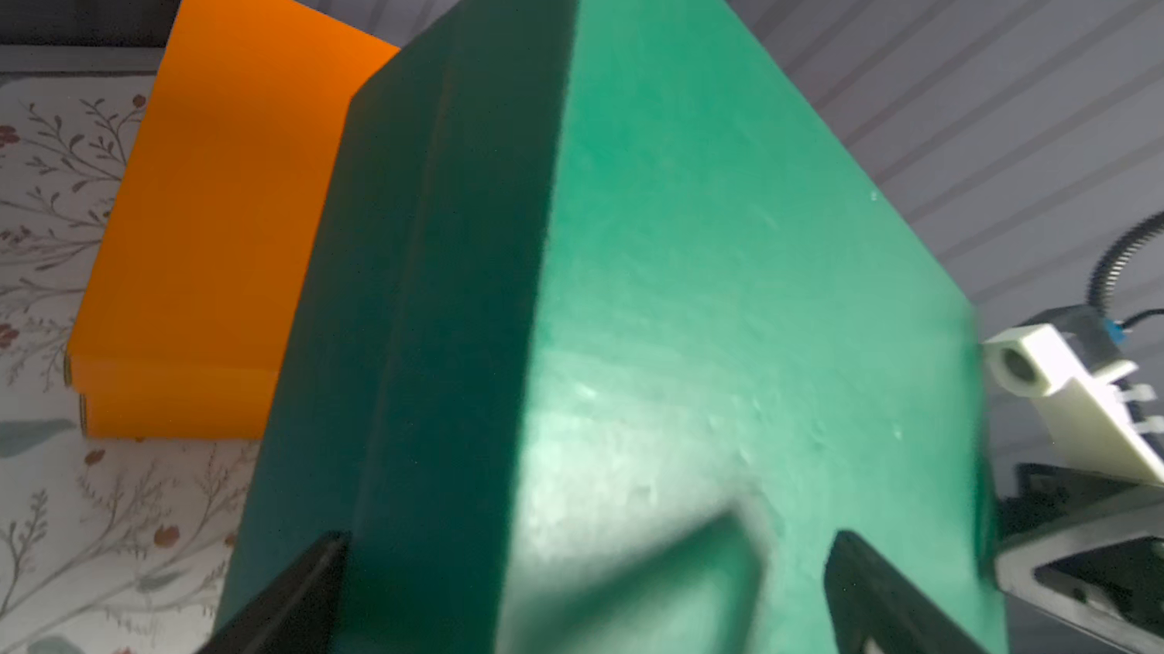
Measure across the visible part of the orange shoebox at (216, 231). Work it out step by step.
Real size: about 26.8 cm
Opposite edges: (143, 438), (298, 3)
Apparent size = sqrt((298 - 143)^2 + (438 - 3)^2) = 462 px
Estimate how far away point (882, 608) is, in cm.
7.7
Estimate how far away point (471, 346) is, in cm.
8.1
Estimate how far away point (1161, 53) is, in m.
0.48
